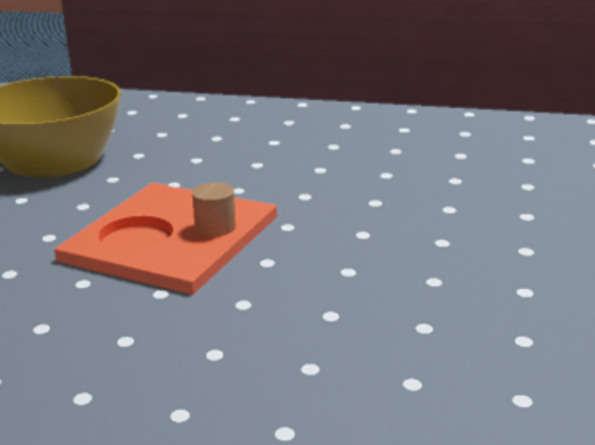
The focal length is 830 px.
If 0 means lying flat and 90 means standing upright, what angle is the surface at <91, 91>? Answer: 75°
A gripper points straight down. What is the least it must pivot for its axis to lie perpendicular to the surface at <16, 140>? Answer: 72°
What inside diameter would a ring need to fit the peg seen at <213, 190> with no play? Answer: 0.029 meters
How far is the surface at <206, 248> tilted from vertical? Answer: 90°
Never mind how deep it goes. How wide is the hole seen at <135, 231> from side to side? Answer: 0.052 meters
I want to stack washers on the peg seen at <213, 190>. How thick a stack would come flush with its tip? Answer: 0.028 meters
